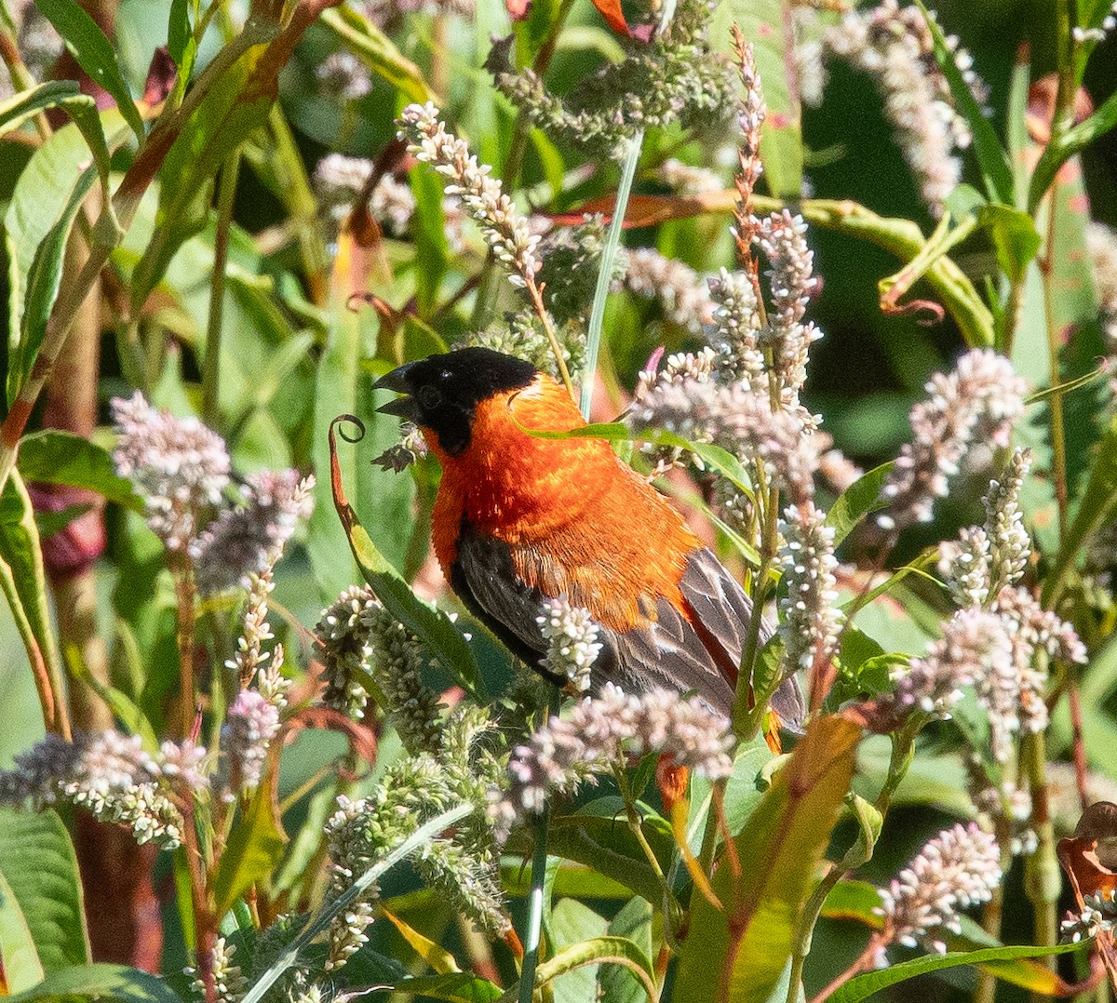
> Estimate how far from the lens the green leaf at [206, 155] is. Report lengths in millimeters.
381 mm
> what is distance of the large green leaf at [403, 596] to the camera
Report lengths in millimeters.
341 mm
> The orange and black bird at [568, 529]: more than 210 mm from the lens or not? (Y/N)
Y
